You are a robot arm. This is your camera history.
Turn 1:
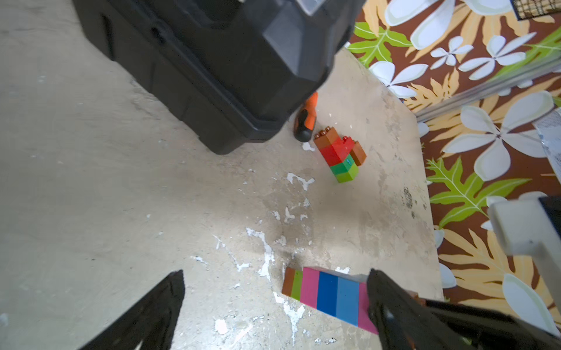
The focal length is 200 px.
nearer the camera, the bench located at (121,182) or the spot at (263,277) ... The bench located at (121,182).
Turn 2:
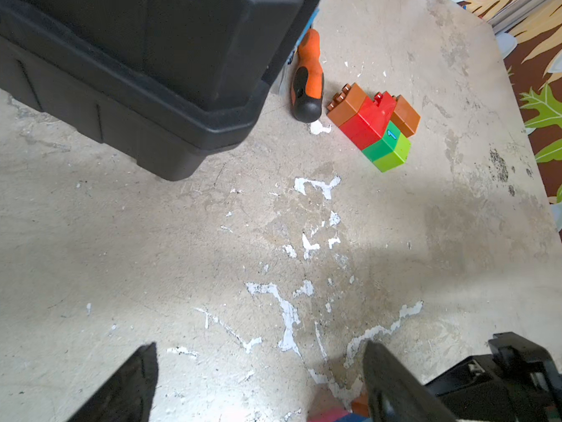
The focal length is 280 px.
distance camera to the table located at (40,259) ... 0.167 m.
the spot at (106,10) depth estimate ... 0.089 m.
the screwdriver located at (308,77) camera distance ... 0.277 m.
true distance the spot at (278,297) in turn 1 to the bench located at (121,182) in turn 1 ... 0.223 m.
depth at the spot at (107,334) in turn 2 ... 0.177 m.
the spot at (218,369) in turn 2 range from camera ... 0.207 m.
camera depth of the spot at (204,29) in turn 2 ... 0.087 m.
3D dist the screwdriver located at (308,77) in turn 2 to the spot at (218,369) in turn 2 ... 0.254 m.
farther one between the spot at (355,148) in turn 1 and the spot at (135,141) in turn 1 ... The spot at (355,148) in turn 1.
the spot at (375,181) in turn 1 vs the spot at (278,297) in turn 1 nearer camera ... The spot at (278,297) in turn 1.
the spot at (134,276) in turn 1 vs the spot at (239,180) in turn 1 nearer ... The spot at (134,276) in turn 1.
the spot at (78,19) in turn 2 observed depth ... 0.094 m.
